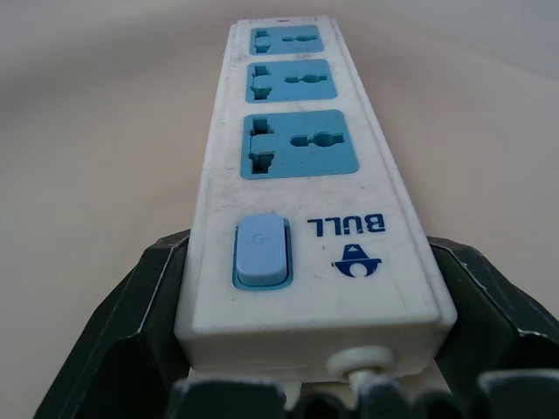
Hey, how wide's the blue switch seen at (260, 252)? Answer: 1.1 cm
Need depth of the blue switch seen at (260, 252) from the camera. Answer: 7.2 cm
